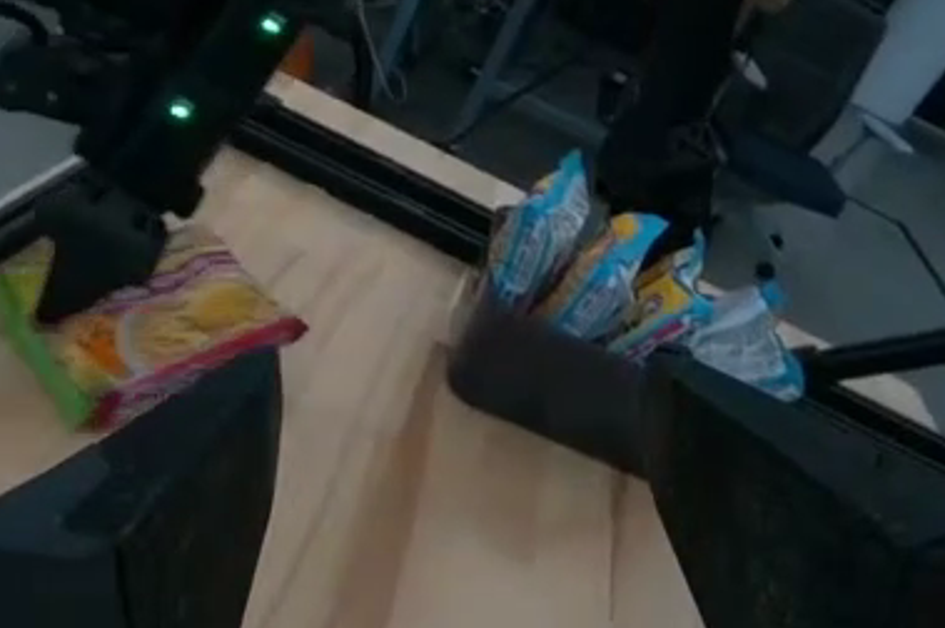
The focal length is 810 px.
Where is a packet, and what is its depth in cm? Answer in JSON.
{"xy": [584, 305], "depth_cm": 48.0}
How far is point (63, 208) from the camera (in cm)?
34.6
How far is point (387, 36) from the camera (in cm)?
314.4
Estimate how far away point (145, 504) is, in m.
0.06
